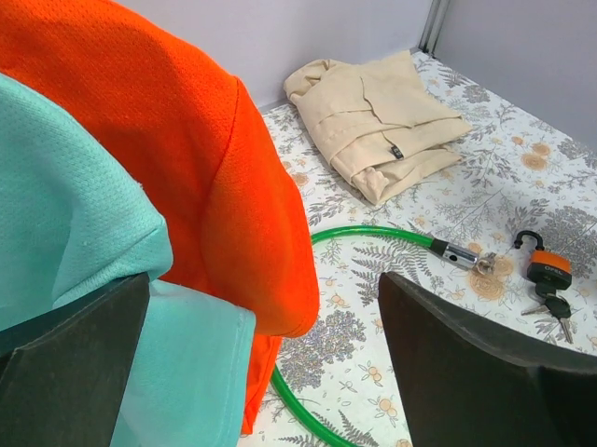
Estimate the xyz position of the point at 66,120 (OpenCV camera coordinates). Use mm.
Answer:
(-60, -27, 99)

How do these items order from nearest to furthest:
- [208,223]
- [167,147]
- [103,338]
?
1. [103,338]
2. [167,147]
3. [208,223]

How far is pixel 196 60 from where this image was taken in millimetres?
125

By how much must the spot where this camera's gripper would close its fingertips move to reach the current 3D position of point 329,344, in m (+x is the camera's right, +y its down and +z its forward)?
(0.048, 0.119, 0.318)

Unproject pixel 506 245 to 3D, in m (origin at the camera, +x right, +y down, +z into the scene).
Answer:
(0.287, 0.030, 0.573)

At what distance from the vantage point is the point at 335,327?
0.480 meters

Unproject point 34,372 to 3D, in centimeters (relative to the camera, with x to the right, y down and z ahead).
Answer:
(-5.1, 2.9, 7.4)

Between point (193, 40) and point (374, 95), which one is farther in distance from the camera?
point (374, 95)

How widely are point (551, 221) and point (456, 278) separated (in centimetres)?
19.3

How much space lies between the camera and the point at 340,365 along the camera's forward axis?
0.451 metres

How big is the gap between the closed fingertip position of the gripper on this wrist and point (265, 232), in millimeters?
35

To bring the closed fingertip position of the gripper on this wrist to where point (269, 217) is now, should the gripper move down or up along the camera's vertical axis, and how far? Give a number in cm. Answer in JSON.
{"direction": "up", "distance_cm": 2.3}

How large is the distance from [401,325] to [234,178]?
0.078 meters

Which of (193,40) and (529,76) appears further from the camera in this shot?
(529,76)

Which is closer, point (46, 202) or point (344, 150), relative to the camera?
point (46, 202)

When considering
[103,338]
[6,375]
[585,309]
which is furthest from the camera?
[585,309]

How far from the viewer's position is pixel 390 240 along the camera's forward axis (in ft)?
1.860

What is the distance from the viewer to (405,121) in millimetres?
656

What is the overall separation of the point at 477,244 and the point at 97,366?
1.829ft

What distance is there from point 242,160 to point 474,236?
0.510 meters

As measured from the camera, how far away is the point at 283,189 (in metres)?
0.205

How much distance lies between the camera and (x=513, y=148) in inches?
27.83

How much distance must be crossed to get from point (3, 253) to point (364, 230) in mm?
484

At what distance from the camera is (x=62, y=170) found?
105mm

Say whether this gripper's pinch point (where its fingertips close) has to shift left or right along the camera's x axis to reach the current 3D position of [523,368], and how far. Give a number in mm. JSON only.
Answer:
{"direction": "right", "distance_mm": 50}

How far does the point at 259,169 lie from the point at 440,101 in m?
0.720

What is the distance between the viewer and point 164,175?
0.151 meters
